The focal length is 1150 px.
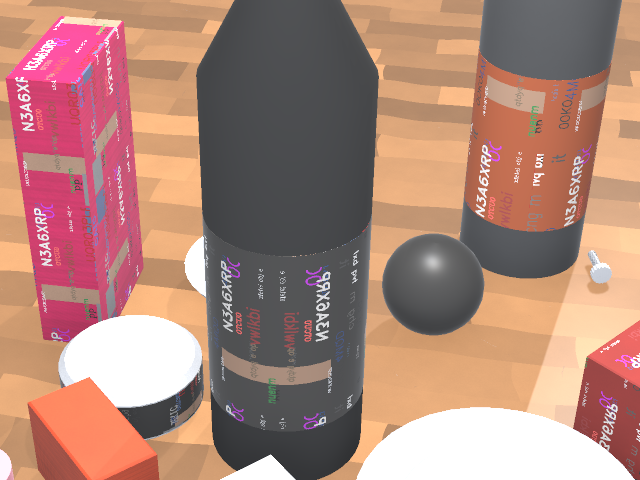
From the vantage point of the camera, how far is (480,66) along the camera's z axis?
767 mm

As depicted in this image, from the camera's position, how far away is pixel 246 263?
56.8 cm

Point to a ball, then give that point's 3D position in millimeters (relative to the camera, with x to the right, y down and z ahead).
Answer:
(433, 284), at (71, 28, 719)

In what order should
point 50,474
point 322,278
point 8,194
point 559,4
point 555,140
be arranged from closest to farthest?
1. point 322,278
2. point 50,474
3. point 559,4
4. point 555,140
5. point 8,194

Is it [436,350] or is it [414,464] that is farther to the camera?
[436,350]

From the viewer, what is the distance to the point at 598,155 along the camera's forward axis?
971mm

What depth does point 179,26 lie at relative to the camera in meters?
1.185

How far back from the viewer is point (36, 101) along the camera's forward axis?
651mm

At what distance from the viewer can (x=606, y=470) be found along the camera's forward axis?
640 mm

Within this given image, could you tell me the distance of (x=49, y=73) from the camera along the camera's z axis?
2.132 feet

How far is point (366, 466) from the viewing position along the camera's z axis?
2.089 feet

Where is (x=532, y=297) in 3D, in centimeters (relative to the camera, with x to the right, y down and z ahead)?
(14.8, 4.0, 79.9)

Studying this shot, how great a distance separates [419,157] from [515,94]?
0.731ft

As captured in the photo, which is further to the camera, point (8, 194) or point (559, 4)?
point (8, 194)

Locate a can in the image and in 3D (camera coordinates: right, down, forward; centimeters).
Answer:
(140, 370), at (-10.5, 7.6, 67.1)

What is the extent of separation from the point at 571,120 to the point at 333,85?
0.278 metres

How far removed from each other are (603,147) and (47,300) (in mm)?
501

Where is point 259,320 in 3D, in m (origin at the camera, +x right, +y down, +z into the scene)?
(-0.031, 0.041, 0.584)

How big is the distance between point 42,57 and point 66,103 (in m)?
0.039
